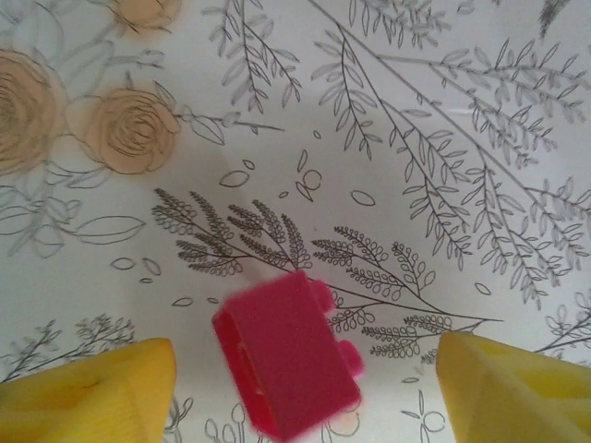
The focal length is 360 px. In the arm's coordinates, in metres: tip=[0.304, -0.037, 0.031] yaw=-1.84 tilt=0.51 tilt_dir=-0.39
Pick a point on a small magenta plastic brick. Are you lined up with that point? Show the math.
Small magenta plastic brick: at (294, 374)
Spot straight below the gripper: (305, 353)
Gap right in the image ≈ -0.004 m
Gap up in the image ≈ 0.000 m
Image right, in the arm's axes = (cos(yaw), sin(yaw)) = (cos(-1.84), sin(-1.84)) = (-0.266, -0.964)
Image up, in the arm's axes = (-sin(yaw), cos(yaw)) = (0.964, -0.266)
Move = gap right × image right + gap up × image up = -0.004 × (-0.266, -0.964) + 0.000 × (0.964, -0.266) = (0.001, 0.004) m
New position = tip + move = (0.304, -0.037) + (0.001, 0.004) = (0.305, -0.033) m
Length of the move = √(0.001² + 0.004²) = 0.004 m
Lined up (within 0.02 m)? 0.004 < 0.02, so yes
